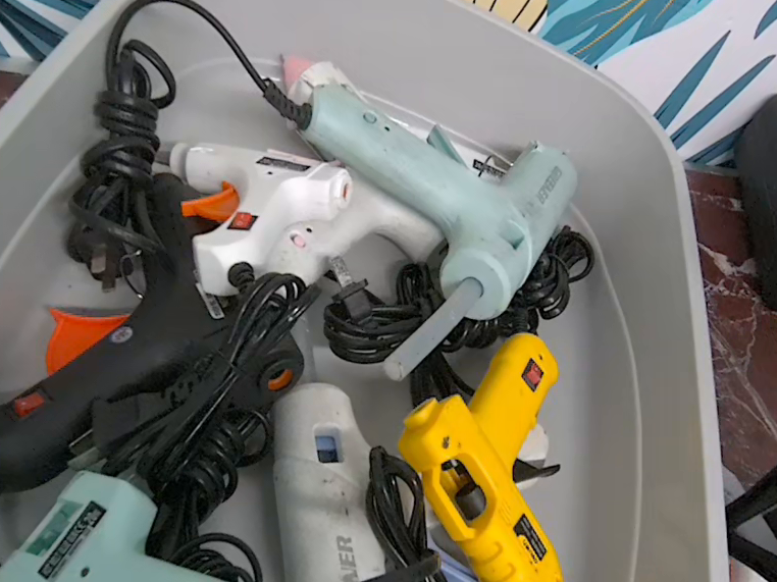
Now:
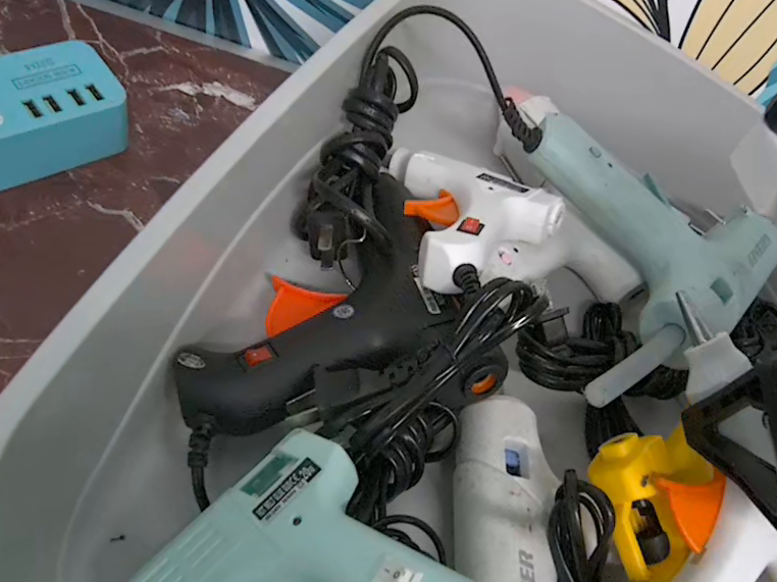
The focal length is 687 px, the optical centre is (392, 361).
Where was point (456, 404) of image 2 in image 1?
[261, 403]
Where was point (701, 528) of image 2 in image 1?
[504, 474]
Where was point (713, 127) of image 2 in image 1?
[501, 67]
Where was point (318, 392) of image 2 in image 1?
[98, 429]
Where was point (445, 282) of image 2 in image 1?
[222, 285]
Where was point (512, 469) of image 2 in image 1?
[327, 455]
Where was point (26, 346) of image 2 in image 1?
out of view
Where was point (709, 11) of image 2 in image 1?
out of view
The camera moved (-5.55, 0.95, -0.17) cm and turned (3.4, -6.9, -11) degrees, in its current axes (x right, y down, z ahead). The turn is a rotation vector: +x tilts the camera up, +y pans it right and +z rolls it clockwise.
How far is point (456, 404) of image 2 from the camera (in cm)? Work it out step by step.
Match in image 1: (261, 403)
Lens distortion: small
Corrected for the turn = (261, 403) rotated by (-3.4, 6.9, 11) degrees = (335, 425)
Parallax in x = 335 - 456 = -121 px
Pixels from centre = 335 - 392 = -57 px
Depth = (focal length * move right - pixels from centre * move ahead) / parallax = (687 * (-5.55) - (-57) * (-0.17)) / (-121) = (-3812.85 - 9.69) / (-121) = -3822.54 / (-121) = 31.6 cm
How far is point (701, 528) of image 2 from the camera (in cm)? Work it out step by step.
Match in image 1: (504, 474)
Lens distortion: small, but non-square pixels can throw off triangulation
Depth by eye ~ 29.0 cm
